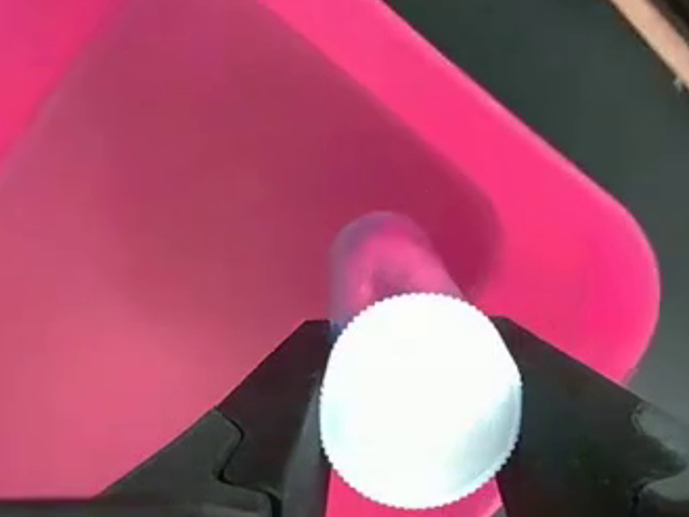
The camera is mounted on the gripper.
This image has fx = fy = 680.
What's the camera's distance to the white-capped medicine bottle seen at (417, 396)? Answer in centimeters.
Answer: Looks like 7.9cm.
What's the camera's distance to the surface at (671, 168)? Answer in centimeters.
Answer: Looks like 15.9cm.
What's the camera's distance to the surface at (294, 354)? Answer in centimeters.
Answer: Looks like 9.1cm.
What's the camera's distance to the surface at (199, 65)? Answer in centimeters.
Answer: Looks like 15.5cm.
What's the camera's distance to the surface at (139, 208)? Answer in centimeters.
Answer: Looks like 16.1cm.
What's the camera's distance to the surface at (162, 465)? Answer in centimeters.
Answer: Looks like 6.4cm.
